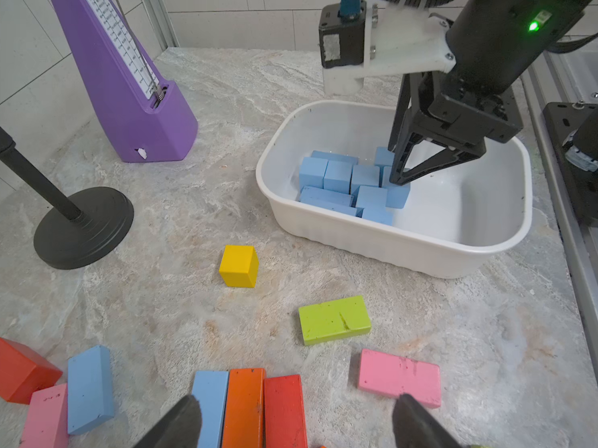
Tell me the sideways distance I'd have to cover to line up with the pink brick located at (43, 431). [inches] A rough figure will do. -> About 8 inches to the left, I think.
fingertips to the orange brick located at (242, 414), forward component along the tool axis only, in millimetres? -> 66 millimetres forward.
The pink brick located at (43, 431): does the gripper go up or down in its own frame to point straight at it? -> For pointing at the pink brick located at (43, 431), the required vertical shift in the end effector's frame is down.
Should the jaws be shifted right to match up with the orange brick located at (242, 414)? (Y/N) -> N
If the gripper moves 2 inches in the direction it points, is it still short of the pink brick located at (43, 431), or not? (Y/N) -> Y
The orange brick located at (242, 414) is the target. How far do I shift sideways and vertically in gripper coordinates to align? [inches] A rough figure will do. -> Shift 2 inches to the left and 4 inches down.
